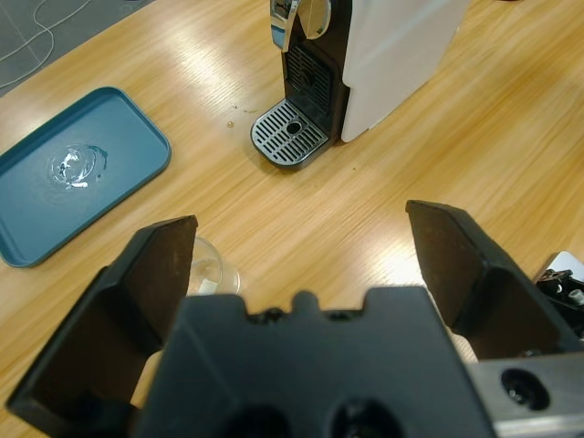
Q1. Please estimate how far the blue tray @ <83, 174> lies from the white coffee machine @ <383, 55>. A rough figure will do. Don't use digits.
A1. thirty-eight centimetres

Q2. Tell me the distance from the camera to the blue tray @ <83, 174>. A rough figure will do. Don't use digits.
A2. thirty-five centimetres

Q3. what is distance of the white coffee machine @ <383, 55> to the camera
A rough figure will do. Don't use digits.
A3. twenty-five centimetres

